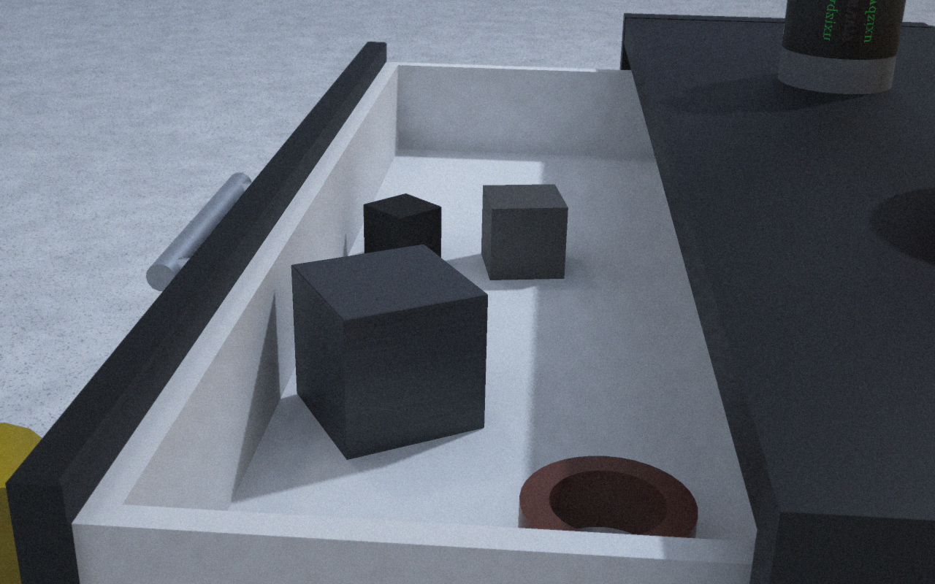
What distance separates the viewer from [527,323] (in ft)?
1.515

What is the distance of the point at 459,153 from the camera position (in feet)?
2.247

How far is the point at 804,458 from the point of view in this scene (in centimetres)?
21.6

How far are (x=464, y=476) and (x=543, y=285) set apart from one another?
159mm

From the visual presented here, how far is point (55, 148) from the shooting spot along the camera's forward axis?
1.907 m

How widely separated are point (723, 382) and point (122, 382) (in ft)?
0.470

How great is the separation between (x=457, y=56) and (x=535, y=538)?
2.503 meters

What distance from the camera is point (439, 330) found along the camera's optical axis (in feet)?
1.182

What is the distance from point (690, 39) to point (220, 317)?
14.29 inches

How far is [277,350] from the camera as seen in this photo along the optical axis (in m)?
0.391

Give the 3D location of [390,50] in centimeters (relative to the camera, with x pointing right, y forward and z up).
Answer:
(-18.3, 271.8, 57.4)

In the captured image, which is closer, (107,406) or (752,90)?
(107,406)

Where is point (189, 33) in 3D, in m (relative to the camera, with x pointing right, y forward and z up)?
(-0.696, 2.865, 0.647)

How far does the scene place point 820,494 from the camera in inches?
8.04

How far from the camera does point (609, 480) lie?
325mm

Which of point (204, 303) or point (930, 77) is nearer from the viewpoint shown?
point (204, 303)

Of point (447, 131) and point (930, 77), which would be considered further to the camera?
point (447, 131)
